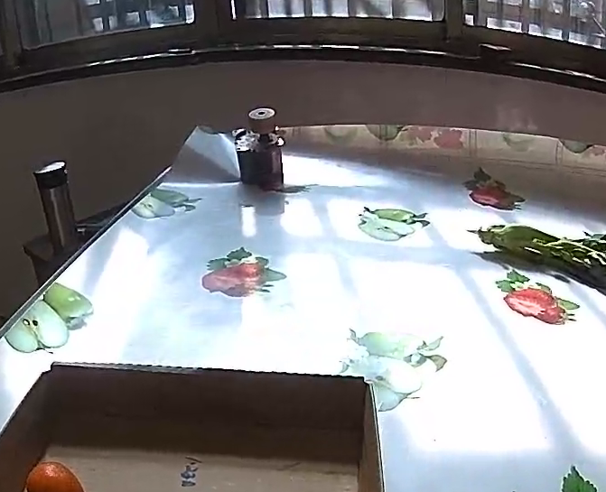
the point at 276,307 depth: 44.7 centimetres
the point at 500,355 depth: 39.0 centimetres
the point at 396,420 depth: 33.0 centimetres
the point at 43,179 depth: 111.7 centimetres
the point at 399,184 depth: 72.3 centimetres
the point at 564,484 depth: 27.7 centimetres
